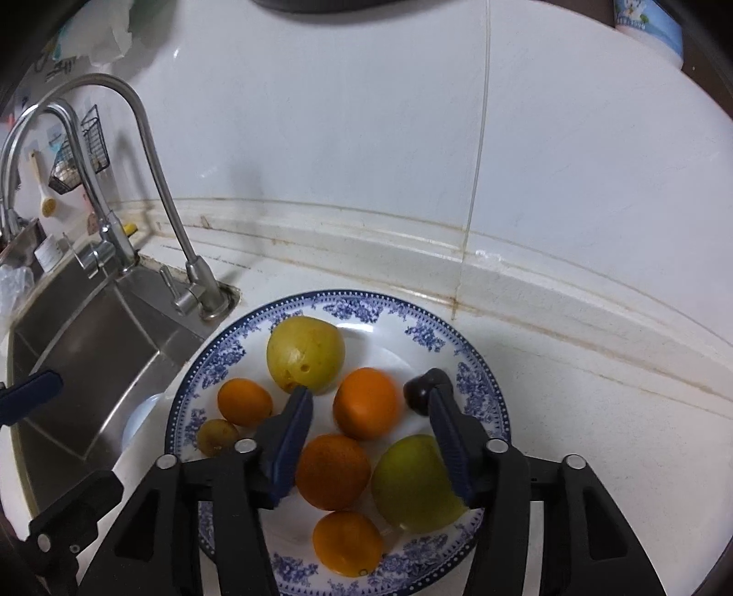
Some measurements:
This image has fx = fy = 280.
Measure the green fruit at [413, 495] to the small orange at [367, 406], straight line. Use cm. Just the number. 5.1
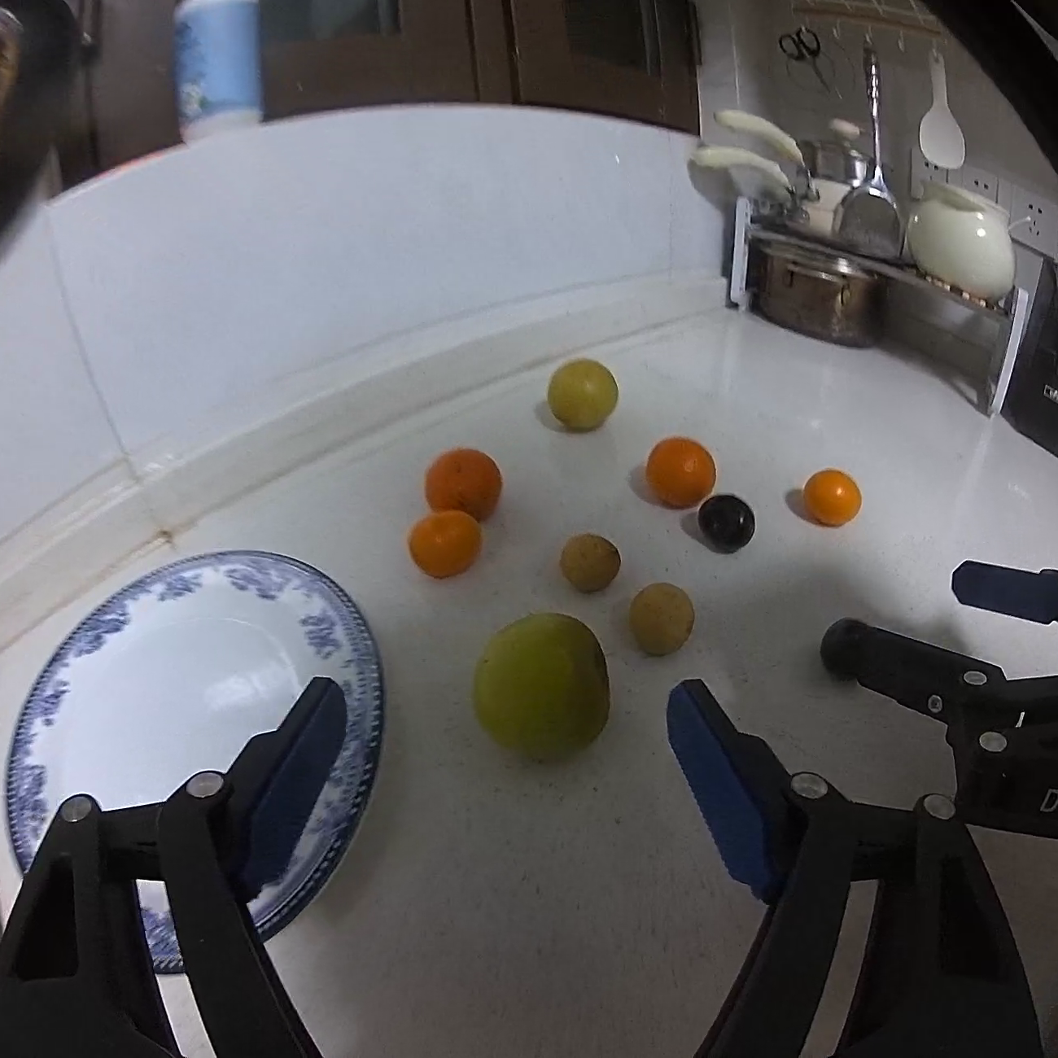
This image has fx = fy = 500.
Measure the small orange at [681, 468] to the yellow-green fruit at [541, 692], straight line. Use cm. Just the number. 16.0
